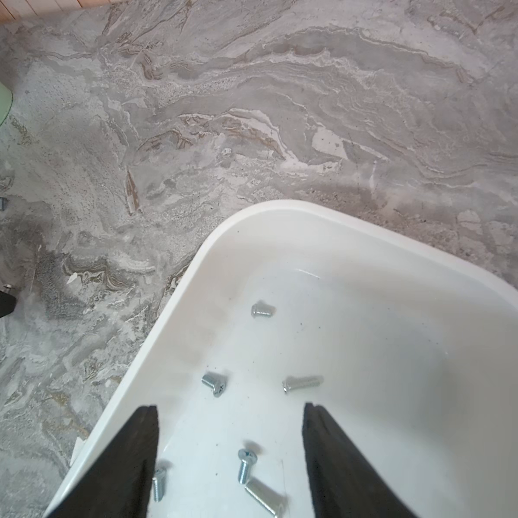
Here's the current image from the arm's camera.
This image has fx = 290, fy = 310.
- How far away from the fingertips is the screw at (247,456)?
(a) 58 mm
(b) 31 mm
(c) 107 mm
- c
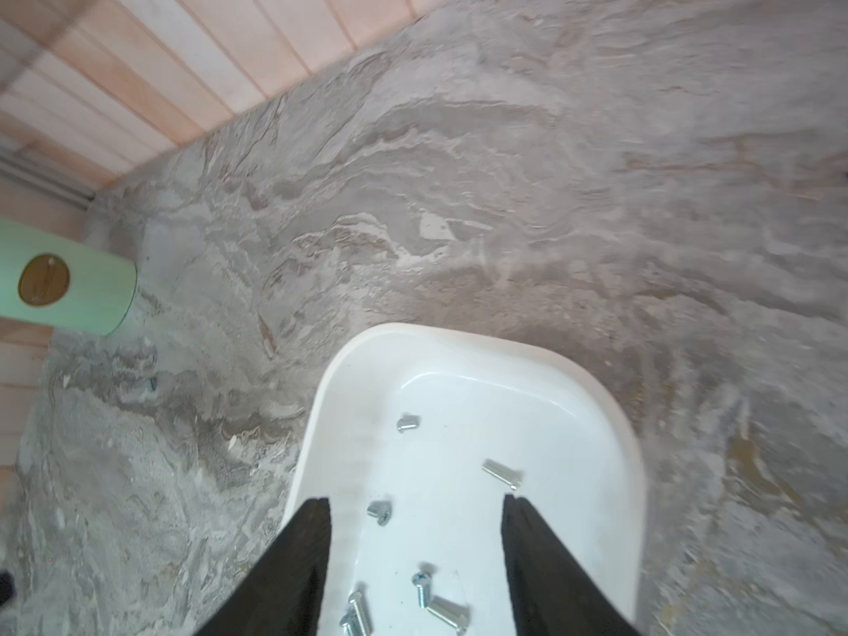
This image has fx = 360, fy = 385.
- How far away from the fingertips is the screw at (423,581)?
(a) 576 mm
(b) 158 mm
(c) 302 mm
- b
